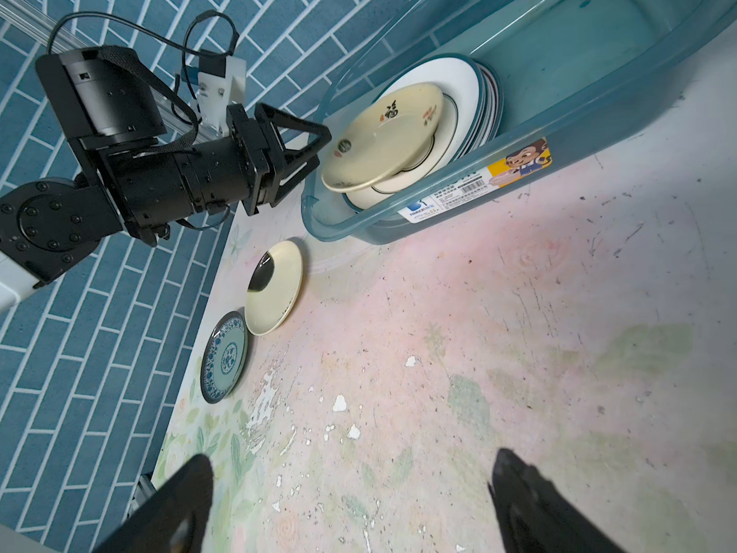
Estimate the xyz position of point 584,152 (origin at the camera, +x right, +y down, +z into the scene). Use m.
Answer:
(0.170, -0.092, 0.266)

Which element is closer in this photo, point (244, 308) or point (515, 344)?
point (515, 344)

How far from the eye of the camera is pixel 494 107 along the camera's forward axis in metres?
0.318

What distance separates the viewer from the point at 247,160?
0.267 metres

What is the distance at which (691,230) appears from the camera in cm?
21.8

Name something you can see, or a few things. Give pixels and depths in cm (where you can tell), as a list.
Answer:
- teal plastic bin (586, 125)
- pale yellow lettered plate (385, 138): 36.0 cm

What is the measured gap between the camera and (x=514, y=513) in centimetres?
8.2

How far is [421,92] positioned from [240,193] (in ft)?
0.730

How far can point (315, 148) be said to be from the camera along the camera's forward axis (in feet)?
1.050

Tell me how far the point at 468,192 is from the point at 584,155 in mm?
90

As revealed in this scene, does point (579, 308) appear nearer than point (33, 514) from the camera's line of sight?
Yes

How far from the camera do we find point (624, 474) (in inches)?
7.71

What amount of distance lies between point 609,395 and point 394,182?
0.241 meters

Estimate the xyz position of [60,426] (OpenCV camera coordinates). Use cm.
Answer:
(-58.5, 26.4, 53.1)

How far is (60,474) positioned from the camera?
526 millimetres

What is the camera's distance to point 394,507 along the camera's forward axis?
272 millimetres

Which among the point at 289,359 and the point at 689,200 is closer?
the point at 689,200

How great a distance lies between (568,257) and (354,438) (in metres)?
0.250
